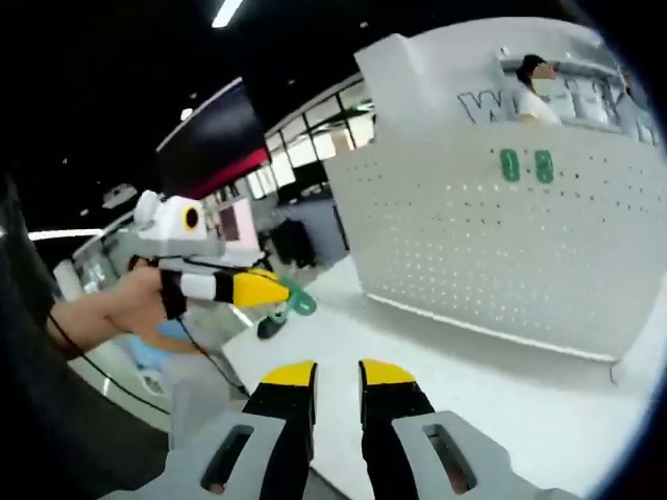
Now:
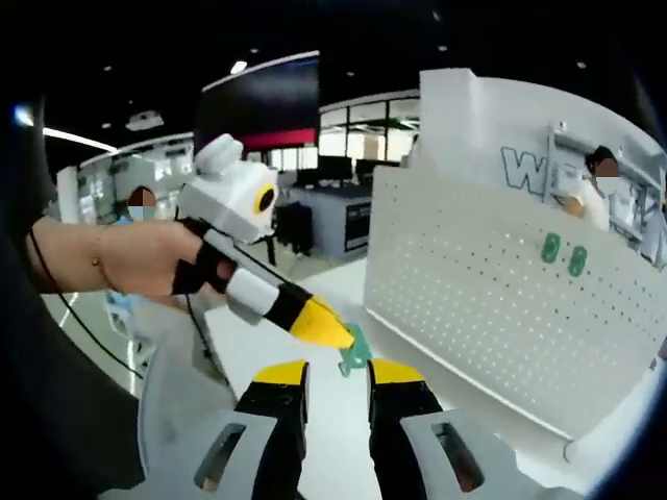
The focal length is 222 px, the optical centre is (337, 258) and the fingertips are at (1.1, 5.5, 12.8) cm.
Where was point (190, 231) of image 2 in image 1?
[151, 267]
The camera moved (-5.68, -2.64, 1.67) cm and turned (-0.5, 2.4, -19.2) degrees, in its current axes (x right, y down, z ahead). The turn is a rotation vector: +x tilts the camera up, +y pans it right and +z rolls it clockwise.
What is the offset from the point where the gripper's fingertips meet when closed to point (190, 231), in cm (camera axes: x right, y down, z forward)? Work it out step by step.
In image 1: (151, 267)
Lens distortion: too large to triangulate
Depth by eye ≈ 13.8 cm
Right of the camera ≈ -11.0 cm
Down from the camera ≈ -2.0 cm
Offset = (right, down, depth) - fingertips = (-11.0, -2.0, 13.8) - (1.1, 5.5, 12.8) = (-12.1, -7.5, 1.0) cm
Is that point where the fingertips would close? no
